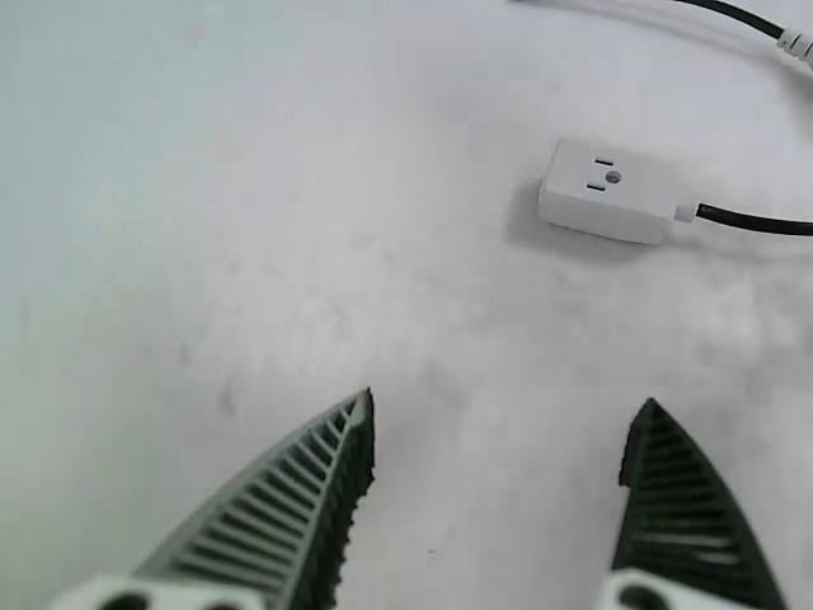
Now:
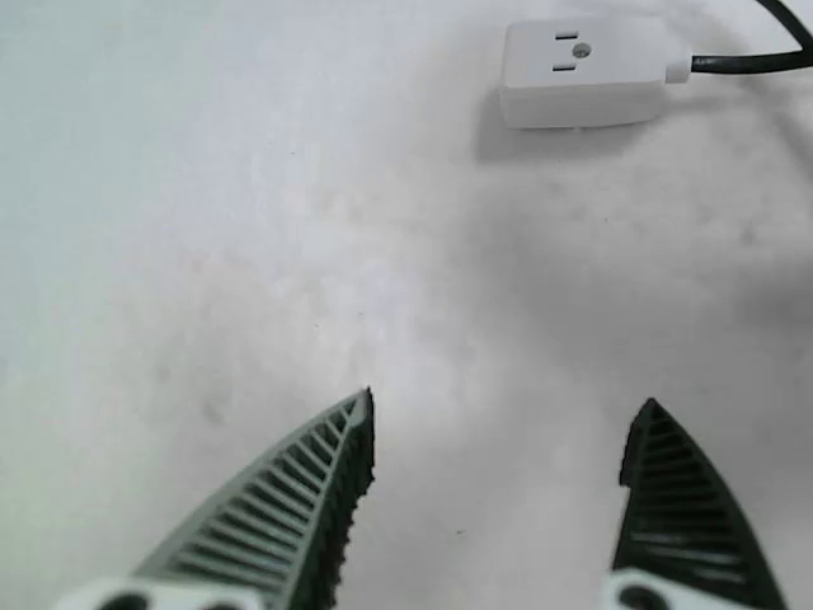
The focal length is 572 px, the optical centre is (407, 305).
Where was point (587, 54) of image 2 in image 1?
[617, 180]
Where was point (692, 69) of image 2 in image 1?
[697, 213]
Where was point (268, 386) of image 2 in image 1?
[283, 389]
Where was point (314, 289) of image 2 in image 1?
[341, 313]
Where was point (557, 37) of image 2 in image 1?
[596, 160]
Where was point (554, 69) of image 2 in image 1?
[588, 185]
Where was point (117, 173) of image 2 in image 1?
[177, 165]
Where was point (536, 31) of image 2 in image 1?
[581, 151]
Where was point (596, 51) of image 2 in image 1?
[624, 180]
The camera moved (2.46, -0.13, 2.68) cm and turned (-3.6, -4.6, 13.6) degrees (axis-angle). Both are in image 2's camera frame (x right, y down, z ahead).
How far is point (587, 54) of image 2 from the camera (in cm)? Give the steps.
In image 1: (617, 180)
Lens distortion: small
Without the rotation = (617, 180) rotated by (3.6, 4.6, -13.6) degrees = (633, 83)
Parallax in x = 633 − 587 = 46 px
Pixels from centre = 633 − 407 = 226 px
Depth = (focal length × move right − pixels from centre × move ahead) / parallax = (572 × 2.46 − 226 × 2.68) / 46 = (1407.12 − 605.68) / 46 = 801.44 / 46 = 17.4 cm
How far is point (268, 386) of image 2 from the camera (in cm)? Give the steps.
In image 1: (283, 389)
Lens distortion: small
Without the rotation = (283, 389) rotated by (3.6, 4.6, -13.6) degrees = (349, 373)
Parallax in x = 349 − 268 = 81 px
Pixels from centre = 349 − 407 = -58 px
Depth = (focal length × move right − pixels from centre × move ahead) / parallax = (572 × 2.46 − (-58) × 2.68) / 81 = (1407.12 − (-155.44)) / 81 = 1562.56 / 81 = 19.3 cm
